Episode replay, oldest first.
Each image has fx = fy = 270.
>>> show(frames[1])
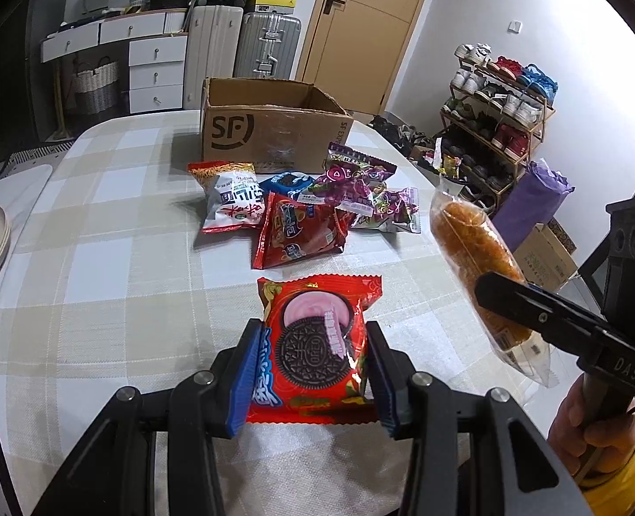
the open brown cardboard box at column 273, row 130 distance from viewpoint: 34.0 centimetres
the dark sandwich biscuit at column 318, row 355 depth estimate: 10.1 centimetres
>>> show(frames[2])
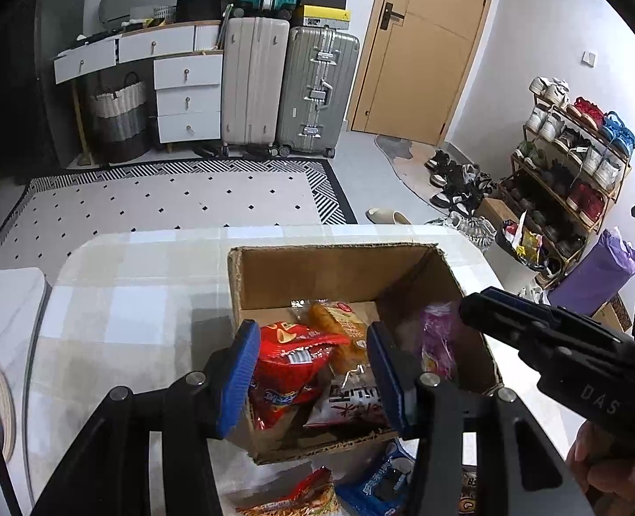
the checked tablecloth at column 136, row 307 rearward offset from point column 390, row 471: 7.7 centimetres
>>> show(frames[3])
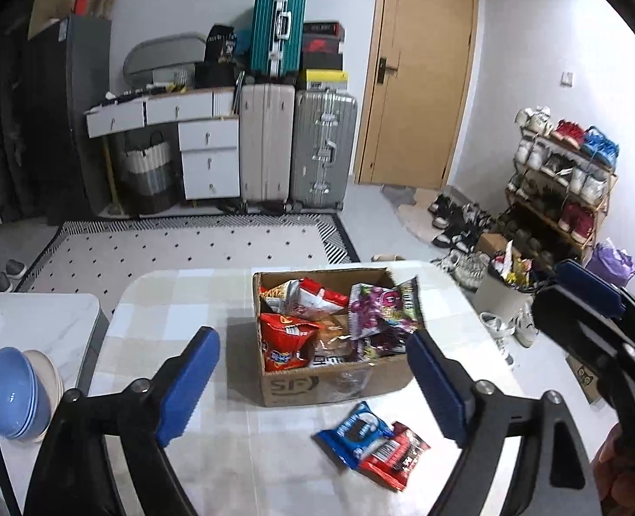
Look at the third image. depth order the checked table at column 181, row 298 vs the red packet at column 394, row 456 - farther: The checked table
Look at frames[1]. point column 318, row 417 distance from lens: 8.9 centimetres
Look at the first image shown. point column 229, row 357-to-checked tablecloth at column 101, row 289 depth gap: 10.4 centimetres
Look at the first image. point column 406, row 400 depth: 7.2 centimetres
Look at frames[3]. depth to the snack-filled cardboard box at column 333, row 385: 30.6 centimetres
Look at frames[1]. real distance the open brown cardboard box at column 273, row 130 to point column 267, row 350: 32.1 centimetres
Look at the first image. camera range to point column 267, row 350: 10.3 centimetres
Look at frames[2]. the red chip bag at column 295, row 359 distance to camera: 18.8 centimetres
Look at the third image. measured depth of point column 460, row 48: 163.2 centimetres
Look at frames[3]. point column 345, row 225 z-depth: 173.6 centimetres
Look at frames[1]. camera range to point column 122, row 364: 16.4 centimetres
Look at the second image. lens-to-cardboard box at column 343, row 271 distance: 26.1 centimetres
